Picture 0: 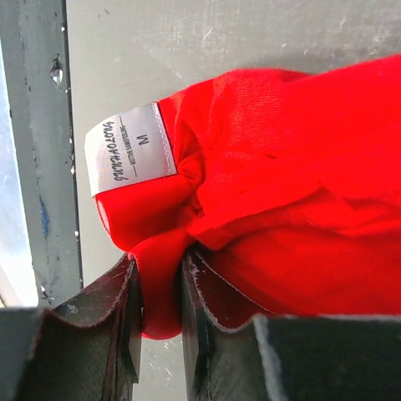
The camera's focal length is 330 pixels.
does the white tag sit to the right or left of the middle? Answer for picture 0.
left
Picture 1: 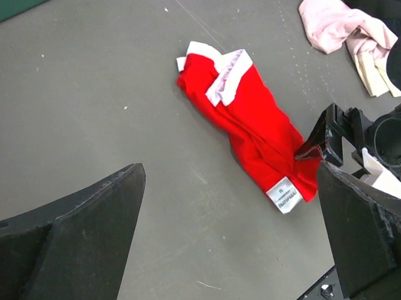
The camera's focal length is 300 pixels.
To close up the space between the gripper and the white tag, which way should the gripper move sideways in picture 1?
right
